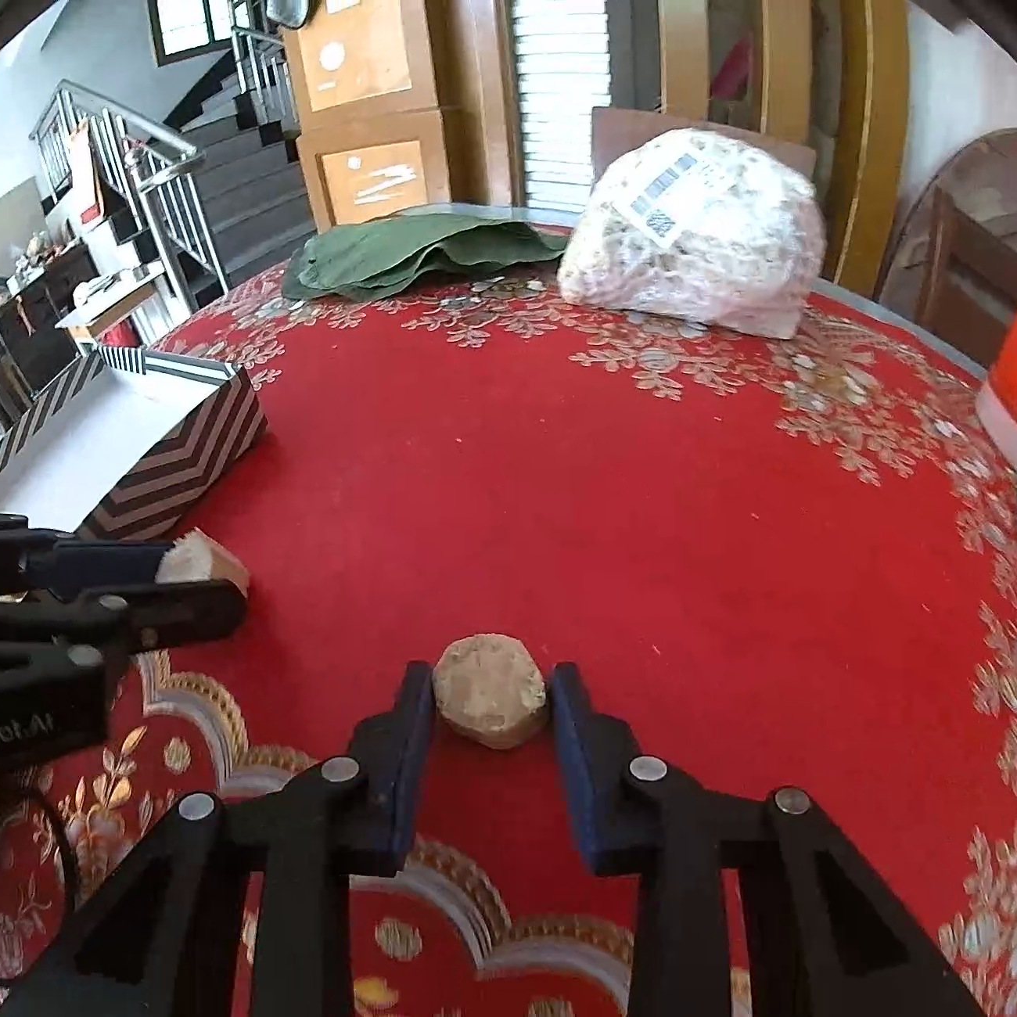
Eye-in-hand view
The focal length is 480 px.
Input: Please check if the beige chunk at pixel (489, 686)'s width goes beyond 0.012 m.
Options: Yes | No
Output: Yes
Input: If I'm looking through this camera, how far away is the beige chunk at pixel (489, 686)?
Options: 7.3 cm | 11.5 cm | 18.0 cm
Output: 11.5 cm
